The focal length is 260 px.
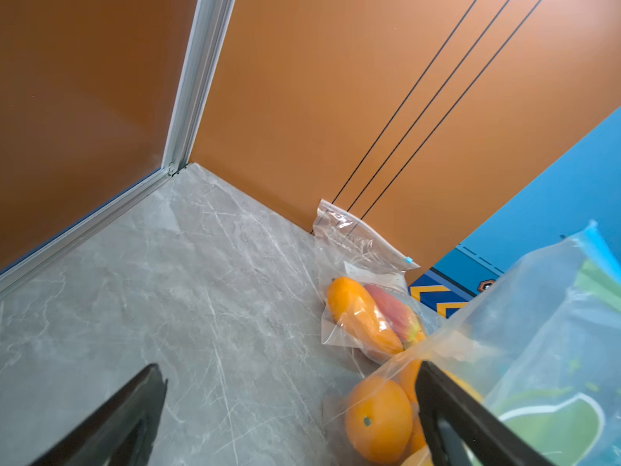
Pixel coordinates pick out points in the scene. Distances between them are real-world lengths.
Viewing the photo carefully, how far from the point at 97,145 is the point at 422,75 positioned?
0.494 meters

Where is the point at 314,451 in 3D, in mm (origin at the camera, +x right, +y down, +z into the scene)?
(3, 235, 305)

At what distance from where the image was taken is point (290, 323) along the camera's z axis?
40.4 centimetres

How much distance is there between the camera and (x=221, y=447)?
26.0 cm

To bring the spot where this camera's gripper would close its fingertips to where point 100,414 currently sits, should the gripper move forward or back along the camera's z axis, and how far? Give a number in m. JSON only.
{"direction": "back", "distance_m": 0.029}

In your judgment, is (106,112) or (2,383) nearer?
(2,383)

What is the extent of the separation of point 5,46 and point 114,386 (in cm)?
28.4

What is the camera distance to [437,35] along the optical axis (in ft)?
1.332

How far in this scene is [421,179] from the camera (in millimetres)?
528

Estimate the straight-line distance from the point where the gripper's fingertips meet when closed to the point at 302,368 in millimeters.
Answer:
298

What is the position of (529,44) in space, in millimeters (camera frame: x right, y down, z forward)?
(320, -260, 403)

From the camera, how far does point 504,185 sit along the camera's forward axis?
1.696 feet

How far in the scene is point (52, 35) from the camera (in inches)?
8.15

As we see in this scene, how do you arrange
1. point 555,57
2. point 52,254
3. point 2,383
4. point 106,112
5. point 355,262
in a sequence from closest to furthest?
point 2,383 → point 52,254 → point 106,112 → point 555,57 → point 355,262

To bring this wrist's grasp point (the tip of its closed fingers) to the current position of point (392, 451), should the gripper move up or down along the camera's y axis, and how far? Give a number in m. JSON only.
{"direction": "down", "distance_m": 0.161}

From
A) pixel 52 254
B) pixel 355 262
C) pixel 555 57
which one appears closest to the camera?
pixel 52 254

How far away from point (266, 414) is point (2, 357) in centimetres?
25.5

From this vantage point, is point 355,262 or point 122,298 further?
point 355,262

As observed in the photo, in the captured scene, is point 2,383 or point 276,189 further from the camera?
point 276,189

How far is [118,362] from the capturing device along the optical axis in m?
0.256

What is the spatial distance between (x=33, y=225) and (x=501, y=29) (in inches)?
26.25

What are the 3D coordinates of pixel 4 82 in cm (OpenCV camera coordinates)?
(-24.7, -11.4, 18.9)

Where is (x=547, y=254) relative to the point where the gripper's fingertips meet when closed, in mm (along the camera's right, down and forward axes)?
(156, -36, 81)

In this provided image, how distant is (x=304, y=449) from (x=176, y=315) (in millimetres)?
210

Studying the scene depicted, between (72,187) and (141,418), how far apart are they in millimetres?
361

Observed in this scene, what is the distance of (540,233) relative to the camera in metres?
0.561

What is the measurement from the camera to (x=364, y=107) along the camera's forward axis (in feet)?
1.539
